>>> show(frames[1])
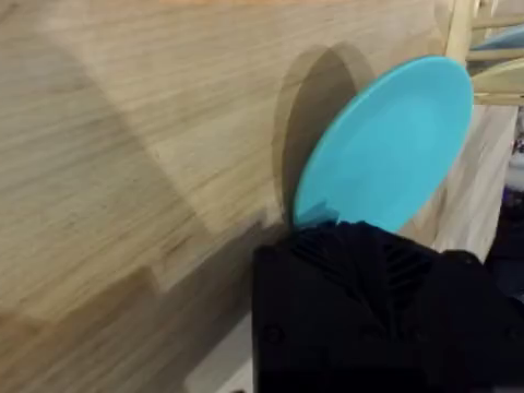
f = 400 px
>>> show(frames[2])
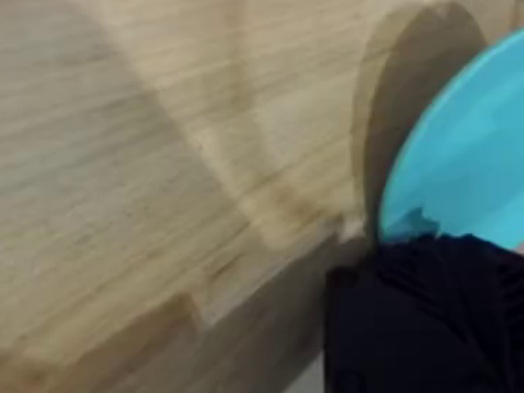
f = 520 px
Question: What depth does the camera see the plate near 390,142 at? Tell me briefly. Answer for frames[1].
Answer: Depth: 19.4cm.

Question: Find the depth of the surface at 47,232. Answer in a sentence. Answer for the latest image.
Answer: The depth is 10.2cm.

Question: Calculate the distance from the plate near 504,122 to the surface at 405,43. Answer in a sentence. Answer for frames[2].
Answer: I'd say 4.7cm.

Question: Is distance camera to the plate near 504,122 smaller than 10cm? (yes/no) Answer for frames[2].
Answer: no

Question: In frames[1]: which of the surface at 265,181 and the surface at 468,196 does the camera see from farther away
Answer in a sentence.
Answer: My answer is the surface at 468,196.

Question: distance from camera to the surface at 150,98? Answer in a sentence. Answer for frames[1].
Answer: I'd estimate 11.4cm.

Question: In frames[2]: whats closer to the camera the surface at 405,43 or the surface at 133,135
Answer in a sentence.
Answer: That's the surface at 133,135.

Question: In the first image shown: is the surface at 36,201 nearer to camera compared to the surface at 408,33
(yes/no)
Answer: yes

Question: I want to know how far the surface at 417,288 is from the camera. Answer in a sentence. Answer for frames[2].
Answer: It's about 15.2cm away.

